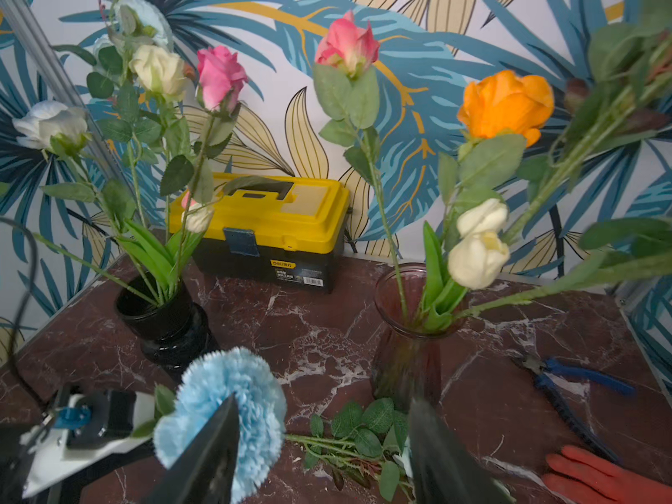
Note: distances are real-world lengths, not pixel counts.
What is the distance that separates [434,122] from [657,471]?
0.539 metres

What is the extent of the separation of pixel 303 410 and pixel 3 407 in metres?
0.532

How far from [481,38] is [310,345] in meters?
0.534

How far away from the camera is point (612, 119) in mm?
202

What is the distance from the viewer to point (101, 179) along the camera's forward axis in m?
0.736

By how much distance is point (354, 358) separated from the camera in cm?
50.6

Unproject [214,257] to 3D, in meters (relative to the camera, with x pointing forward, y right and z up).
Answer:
(0.607, -0.268, -0.011)

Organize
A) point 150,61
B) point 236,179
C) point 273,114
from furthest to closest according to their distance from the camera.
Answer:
point 236,179
point 273,114
point 150,61

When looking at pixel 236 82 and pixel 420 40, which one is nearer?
pixel 236 82

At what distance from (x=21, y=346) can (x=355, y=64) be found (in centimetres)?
82.2

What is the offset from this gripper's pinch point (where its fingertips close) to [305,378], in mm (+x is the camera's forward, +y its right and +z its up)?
(388, -50, -152)

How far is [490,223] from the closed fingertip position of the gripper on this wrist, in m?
0.227

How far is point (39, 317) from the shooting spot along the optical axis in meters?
0.641

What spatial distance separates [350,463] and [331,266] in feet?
0.980

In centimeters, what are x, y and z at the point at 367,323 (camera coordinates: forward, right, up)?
(55.5, 5.9, -12.9)

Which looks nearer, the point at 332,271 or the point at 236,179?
the point at 332,271

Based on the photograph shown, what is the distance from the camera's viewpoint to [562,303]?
0.568 m

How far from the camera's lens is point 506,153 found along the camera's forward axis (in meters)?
0.265

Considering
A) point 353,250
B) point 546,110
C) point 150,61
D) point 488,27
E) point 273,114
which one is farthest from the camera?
point 353,250

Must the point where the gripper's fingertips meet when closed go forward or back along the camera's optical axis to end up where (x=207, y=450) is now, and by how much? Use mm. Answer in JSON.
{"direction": "back", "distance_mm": 29}

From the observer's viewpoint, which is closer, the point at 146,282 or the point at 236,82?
the point at 236,82

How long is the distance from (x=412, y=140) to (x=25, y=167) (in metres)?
0.824

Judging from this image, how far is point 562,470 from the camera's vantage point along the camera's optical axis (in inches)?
14.72

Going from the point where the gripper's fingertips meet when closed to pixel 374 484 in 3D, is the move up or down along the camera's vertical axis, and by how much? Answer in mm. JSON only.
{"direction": "down", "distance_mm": 237}

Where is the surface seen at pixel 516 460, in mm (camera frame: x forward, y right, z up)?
(394, 240, -260)

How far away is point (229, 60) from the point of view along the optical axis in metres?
0.261

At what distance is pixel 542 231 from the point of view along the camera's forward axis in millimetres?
576
